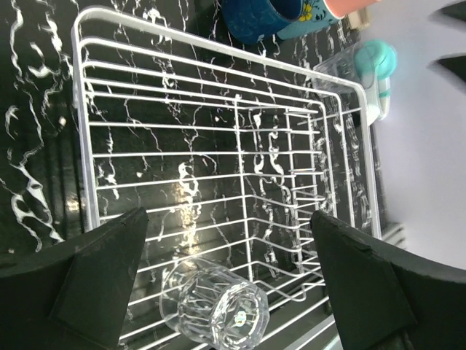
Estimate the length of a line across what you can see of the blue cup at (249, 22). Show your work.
Actual span ≈ 9.5 cm
Opposite edges: (226, 22), (291, 22)
Apparent span = 291 − 226 = 65 px
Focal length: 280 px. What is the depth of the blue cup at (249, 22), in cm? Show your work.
Depth = focal length × actual span / apparent span = 280 × 9.5 / 65 = 40.9 cm
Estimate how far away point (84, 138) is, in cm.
18.1
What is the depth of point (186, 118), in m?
0.362
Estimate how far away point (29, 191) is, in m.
0.250
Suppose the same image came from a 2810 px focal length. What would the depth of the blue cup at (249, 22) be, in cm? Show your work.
Depth = focal length × actual span / apparent span = 2810 × 9.5 / 65 = 410.7 cm
